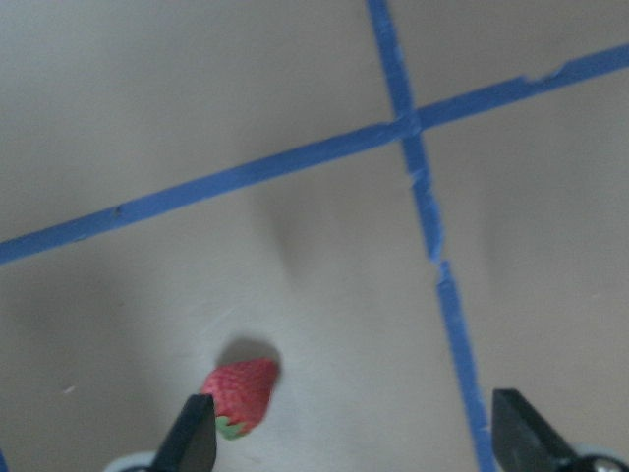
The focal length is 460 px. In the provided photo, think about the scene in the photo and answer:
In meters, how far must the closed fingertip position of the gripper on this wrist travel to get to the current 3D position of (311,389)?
0.062

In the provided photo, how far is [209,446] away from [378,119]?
0.480 ft

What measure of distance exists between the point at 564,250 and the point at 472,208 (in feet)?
0.154

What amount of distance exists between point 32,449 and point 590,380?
0.275m

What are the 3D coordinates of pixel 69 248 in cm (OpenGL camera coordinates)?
(-11.6, -0.5, -21.5)

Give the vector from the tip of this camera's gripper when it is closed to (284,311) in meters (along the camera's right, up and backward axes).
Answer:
(-0.027, 0.023, -0.054)

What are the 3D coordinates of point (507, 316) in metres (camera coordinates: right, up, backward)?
(0.089, -0.037, -0.212)

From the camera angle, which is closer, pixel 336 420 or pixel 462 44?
pixel 462 44

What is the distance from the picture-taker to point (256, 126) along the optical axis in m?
0.206

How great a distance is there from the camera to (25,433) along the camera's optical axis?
0.743 ft

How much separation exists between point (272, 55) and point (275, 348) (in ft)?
0.440

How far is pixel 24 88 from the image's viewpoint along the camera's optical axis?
207 mm

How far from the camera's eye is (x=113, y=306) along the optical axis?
0.217m

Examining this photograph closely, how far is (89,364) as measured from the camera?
0.725ft

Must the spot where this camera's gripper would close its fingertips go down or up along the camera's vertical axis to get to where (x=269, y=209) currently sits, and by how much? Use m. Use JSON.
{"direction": "up", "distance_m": 0.070}

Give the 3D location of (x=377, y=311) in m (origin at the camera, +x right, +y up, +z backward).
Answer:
(0.029, -0.034, -0.213)

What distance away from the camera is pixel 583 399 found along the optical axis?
216mm

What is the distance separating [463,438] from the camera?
0.219 metres

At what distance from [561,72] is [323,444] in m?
0.203

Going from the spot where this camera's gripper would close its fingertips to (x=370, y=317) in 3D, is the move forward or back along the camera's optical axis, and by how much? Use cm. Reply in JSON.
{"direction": "forward", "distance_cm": 5.3}

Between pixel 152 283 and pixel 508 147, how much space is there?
6.88 inches

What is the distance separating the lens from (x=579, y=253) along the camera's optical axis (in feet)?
0.684

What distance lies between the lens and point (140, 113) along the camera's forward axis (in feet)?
0.678
